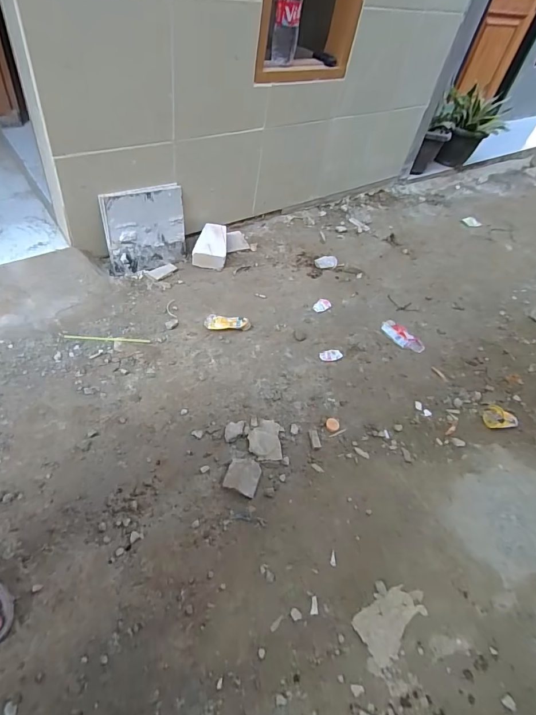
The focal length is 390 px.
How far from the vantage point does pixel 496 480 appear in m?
1.061

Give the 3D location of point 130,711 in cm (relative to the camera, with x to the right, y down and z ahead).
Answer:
(-23.0, 57.8, 71.3)

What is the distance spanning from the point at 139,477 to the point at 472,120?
2315 millimetres

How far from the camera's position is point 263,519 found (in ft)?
3.073

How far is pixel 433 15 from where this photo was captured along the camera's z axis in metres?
1.348

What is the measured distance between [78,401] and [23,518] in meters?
0.292

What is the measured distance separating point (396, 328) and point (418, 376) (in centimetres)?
20.3

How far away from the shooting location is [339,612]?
84.2 cm

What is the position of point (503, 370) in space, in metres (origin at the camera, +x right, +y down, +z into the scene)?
(0.789, 0.028, 1.364)

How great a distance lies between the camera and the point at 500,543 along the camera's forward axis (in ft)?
3.140

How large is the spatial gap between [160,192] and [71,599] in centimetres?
115.5

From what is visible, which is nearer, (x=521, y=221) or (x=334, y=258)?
(x=334, y=258)

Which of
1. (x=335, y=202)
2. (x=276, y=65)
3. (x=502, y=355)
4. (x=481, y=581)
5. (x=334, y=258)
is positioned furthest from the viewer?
(x=335, y=202)

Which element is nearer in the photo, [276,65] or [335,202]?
[276,65]

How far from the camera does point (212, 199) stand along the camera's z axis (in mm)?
1454

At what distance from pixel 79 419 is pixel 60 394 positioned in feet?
0.327

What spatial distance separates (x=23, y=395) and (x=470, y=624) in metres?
1.125

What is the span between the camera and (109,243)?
1285 mm

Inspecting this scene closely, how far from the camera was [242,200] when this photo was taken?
1.543 meters

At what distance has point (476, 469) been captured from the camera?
108.4cm

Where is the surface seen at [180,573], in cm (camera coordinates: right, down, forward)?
(-18.0, 42.9, 84.5)

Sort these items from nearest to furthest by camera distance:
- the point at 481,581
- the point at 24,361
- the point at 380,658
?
the point at 380,658
the point at 481,581
the point at 24,361

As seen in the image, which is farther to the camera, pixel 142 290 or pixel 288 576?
pixel 142 290
